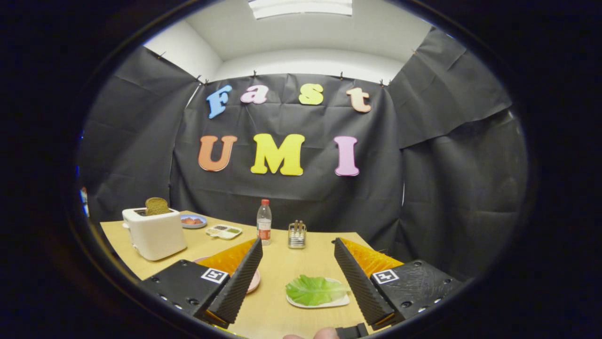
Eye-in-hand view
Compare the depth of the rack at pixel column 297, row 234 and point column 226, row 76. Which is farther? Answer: Point column 226, row 76
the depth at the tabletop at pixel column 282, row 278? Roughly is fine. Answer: 32 centimetres
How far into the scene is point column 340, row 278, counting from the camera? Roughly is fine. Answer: 32 centimetres
